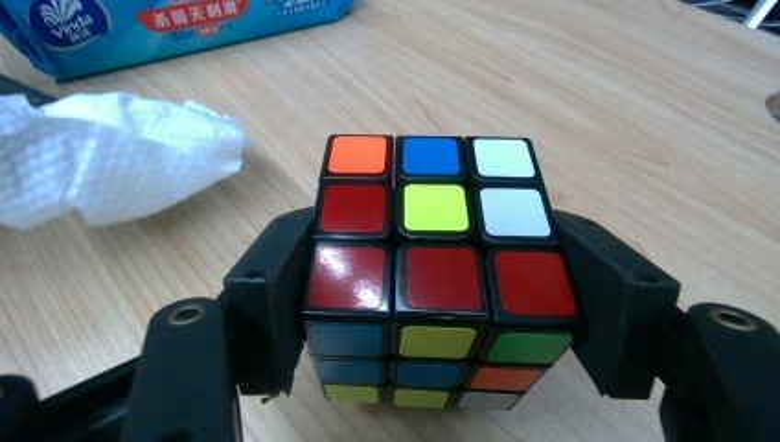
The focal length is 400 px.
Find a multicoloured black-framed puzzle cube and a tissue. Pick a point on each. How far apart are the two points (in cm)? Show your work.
Multicoloured black-framed puzzle cube: at (440, 304), depth ~ 7.0 cm
Tissue: at (109, 155), depth ~ 12.9 cm
Difference across the image ~ 10.7 cm
Depth difference = 12.9 - 7.0 = 5.9 cm
Distance = sqrt(difference across the image**2 + depth difference**2) = sqrt(10.7**2 + 5.9**2) = 12.2 cm
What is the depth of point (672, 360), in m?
0.06
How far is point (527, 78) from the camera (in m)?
0.25
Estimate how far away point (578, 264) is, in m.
0.07
